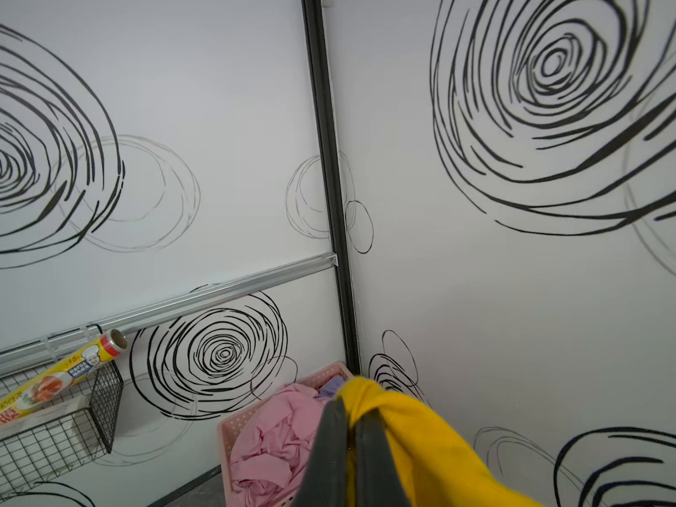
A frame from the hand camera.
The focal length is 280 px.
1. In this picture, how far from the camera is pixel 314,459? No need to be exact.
7 cm.
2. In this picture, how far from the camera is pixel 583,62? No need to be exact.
22 cm.
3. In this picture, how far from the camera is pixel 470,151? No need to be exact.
33 cm.
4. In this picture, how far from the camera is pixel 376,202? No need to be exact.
53 cm.
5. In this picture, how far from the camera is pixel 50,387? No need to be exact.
42 cm.
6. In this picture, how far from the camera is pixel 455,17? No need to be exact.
30 cm.
